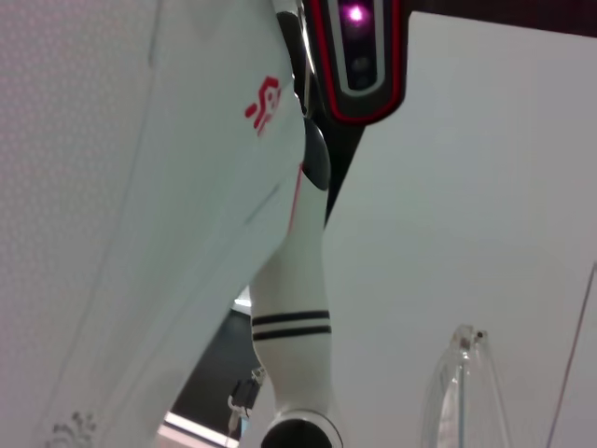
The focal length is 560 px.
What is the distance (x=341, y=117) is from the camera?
305 millimetres

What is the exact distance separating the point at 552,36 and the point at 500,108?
138 millimetres

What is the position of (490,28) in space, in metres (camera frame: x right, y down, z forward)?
(0.264, -0.281, 0.814)

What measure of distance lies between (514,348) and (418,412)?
13.0 cm

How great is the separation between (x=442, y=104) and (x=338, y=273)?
0.918 ft

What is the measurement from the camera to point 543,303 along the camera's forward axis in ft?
2.15

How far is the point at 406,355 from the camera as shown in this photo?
0.66 m

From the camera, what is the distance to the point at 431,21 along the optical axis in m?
0.83

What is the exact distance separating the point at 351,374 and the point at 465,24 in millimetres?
523

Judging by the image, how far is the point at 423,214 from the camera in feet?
2.35

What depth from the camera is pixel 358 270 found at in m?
0.70

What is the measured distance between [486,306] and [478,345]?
0.158ft

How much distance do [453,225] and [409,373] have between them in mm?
191

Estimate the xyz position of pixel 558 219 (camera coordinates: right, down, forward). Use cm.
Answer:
(30.7, -0.7, 69.1)

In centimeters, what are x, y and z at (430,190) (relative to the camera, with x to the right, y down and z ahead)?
(16.2, -4.5, 72.8)

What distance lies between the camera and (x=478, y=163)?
0.73 metres

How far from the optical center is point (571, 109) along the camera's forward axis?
74.4 centimetres

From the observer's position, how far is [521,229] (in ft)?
2.27
